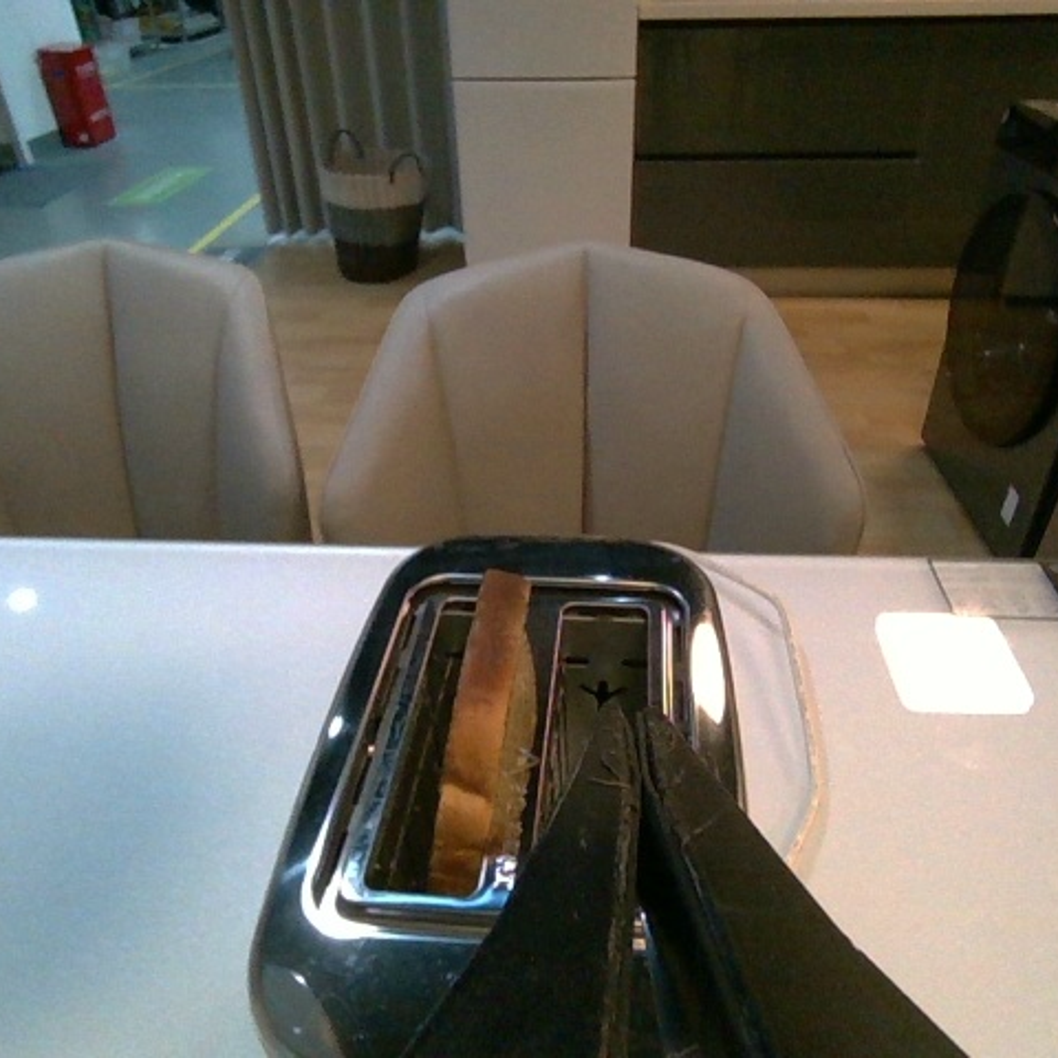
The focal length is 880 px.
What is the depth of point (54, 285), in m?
0.894
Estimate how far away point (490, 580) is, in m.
0.341
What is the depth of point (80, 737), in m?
0.582
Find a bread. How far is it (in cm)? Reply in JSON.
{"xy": [486, 765], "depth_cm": 29.2}
